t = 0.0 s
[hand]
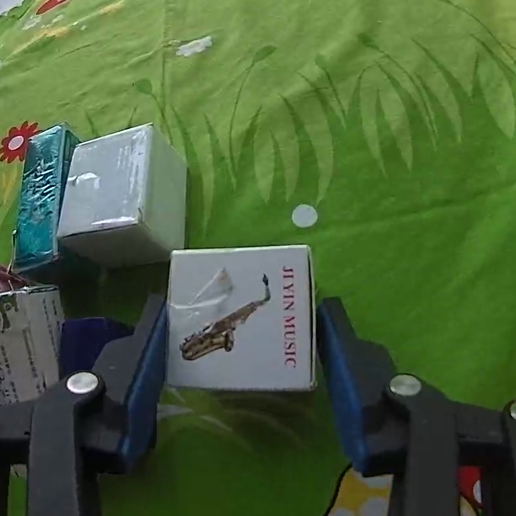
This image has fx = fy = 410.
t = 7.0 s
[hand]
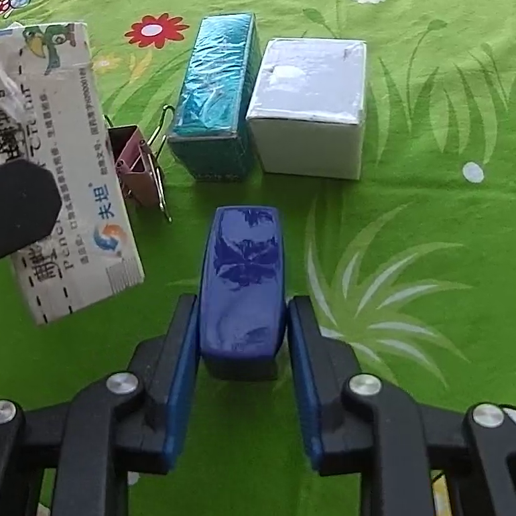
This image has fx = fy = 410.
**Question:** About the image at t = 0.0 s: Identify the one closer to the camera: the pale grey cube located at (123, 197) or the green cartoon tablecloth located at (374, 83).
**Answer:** The pale grey cube

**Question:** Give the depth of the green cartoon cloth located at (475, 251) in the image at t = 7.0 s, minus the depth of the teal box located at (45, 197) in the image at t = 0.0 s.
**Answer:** -22 mm

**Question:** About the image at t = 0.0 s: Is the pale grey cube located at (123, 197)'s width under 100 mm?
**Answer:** Yep

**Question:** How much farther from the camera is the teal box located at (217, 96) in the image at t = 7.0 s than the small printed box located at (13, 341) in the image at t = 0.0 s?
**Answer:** 29 mm

